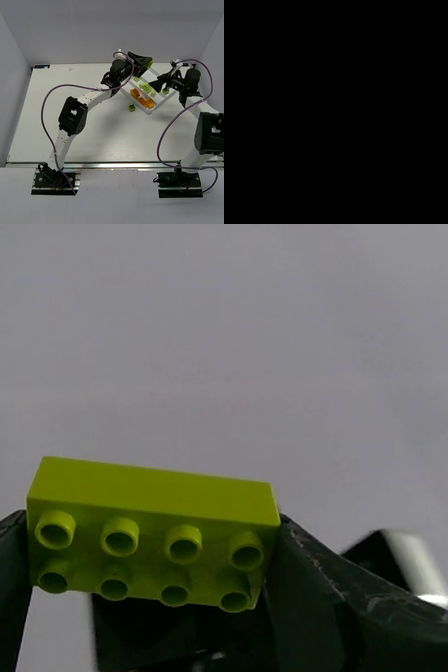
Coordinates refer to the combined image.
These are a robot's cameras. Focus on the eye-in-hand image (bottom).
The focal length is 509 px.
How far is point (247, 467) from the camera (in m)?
0.56
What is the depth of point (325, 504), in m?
0.56
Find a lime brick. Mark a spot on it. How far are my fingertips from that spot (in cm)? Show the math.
Where the fingertips would meet: pixel (150, 523), depth ≈ 14.9 cm
Lime brick: pixel (154, 493), depth ≈ 12.6 cm
Ahead = object depth - fingertip depth = 12.6 - 14.9 = -2.3 cm
Right of the fingertips ≈ 0.2 cm
Down from the fingertips ≈ -1.0 cm
Distance = √(ahead² + right² + down²) = √((-2.3)² + 0.2² + (-1.0)²) = 2.5 cm
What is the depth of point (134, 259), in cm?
52.6
